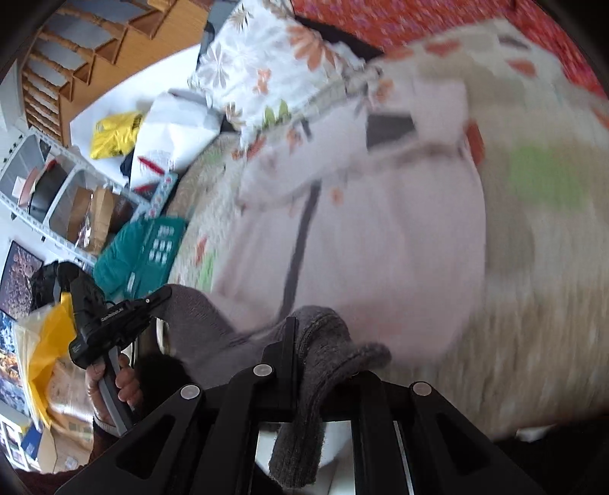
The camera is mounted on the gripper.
Prompt: Depth comparison between the point at column 255, row 162 and the point at column 122, row 197: which is farther?
Response: The point at column 122, row 197 is farther.

Prompt: How far back from the lens is the point at column 187, row 171? No need to be exact.
Response: Around 82 cm.

Prompt: Please tell me whether the point at column 198, row 125 or the point at column 449, row 343 is farther from the camera.
Response: My answer is the point at column 198, row 125.

